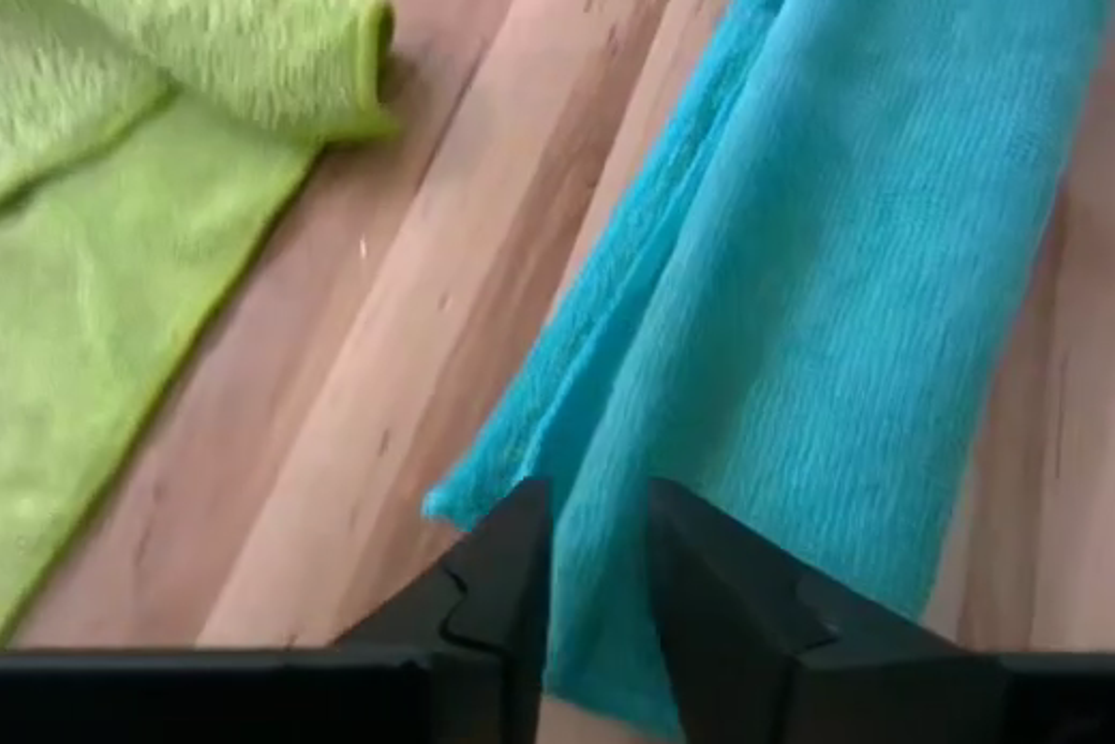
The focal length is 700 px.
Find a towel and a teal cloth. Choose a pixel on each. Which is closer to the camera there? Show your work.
Towel: at (91, 131), depth ≈ 19.8 cm
Teal cloth: at (766, 352), depth ≈ 12.0 cm
Depths: 12.0 < 19.8
Answer: teal cloth
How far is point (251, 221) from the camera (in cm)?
17.5
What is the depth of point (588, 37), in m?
0.186
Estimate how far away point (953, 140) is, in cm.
13.0
